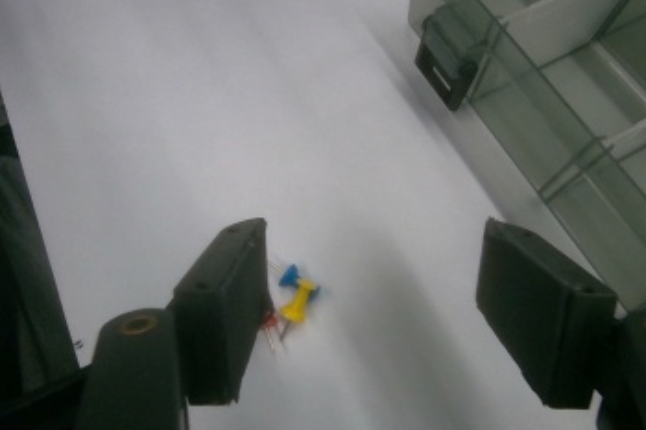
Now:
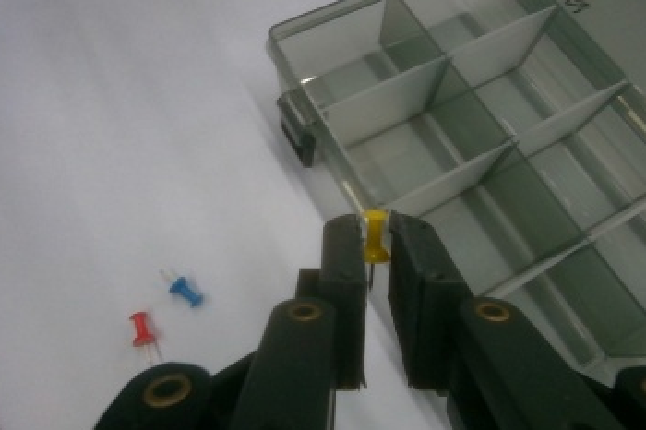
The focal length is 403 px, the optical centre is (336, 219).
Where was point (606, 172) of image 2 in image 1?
out of view
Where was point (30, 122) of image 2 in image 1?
[115, 68]
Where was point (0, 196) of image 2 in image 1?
[86, 152]
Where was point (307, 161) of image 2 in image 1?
[456, 101]
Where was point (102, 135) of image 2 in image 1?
[197, 80]
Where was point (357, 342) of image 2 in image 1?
on the gripper
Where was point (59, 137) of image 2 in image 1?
[148, 84]
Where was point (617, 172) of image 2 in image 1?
out of view
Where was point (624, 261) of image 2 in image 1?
out of view
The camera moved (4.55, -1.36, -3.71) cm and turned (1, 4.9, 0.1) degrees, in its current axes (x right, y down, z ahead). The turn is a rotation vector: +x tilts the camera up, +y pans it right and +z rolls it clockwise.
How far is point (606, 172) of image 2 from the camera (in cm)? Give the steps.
Same point in image 1: out of view, so can't triangulate
Depth by eye ≈ 20.3 cm
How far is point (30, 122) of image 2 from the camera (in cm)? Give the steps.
Same point in image 1: (115, 68)
Lens distortion: small
Without the rotation = (115, 68) rotated by (-1, -4.9, -0.1) degrees = (69, 69)
Shift in y = 69 − 122 = -53 px
Pixels from centre = 69 − 219 = -150 px
Depth = (focal length × move down − pixels from centre × move ahead) / shift = (403 × (-1.36) − (-150) × (-3.71)) / (-53) = (-548.08 − 556.5) / (-53) = -1104.58 / (-53) = 20.8 cm
